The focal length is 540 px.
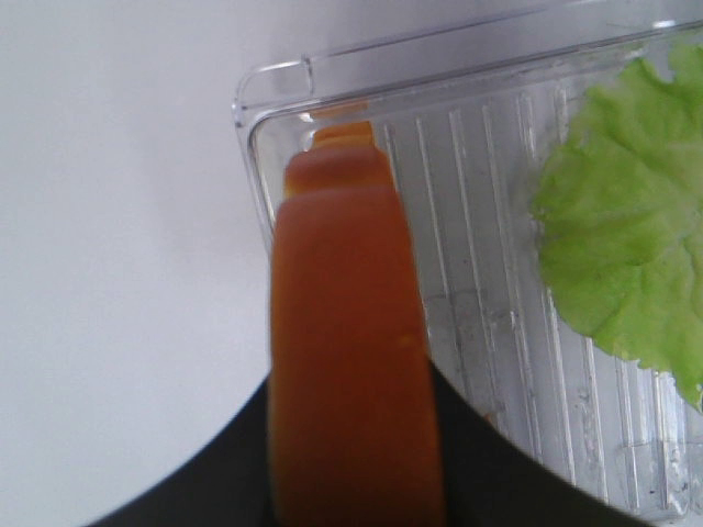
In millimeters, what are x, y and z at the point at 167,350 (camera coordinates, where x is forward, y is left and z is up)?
(202, 68, -41)

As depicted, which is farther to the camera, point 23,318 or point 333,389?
point 23,318

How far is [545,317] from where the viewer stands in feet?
0.641

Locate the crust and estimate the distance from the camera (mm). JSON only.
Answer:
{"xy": [352, 361], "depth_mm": 62}

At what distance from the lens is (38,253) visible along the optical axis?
0.195 metres

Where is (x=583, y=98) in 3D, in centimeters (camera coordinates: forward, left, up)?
(17.7, -7.6, 4.6)

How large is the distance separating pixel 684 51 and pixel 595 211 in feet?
0.167

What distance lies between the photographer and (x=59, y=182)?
19.0 centimetres

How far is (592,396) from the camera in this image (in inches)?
7.91

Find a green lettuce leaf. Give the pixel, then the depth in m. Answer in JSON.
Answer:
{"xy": [626, 253], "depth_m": 0.172}

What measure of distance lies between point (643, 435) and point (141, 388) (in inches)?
7.42

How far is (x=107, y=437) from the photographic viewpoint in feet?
0.692

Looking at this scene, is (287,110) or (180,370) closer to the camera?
(287,110)

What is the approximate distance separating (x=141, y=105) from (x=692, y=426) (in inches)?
8.97

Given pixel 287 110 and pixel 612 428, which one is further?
pixel 612 428

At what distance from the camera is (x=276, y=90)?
18.0cm

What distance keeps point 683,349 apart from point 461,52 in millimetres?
120

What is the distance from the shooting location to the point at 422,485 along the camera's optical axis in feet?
0.198

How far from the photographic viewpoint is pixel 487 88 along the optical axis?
0.179m
